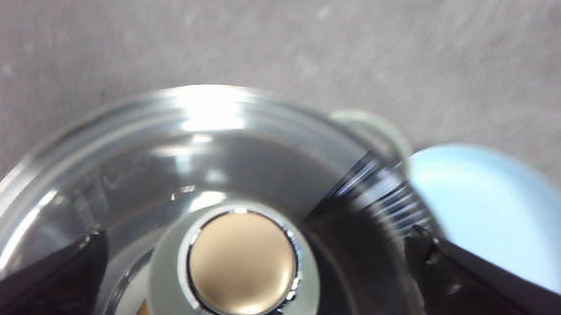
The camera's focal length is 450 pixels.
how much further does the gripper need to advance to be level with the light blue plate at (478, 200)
26.9 centimetres
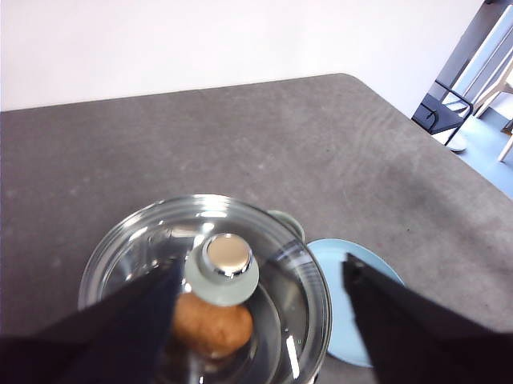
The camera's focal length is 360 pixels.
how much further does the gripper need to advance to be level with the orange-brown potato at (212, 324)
19.7 centimetres
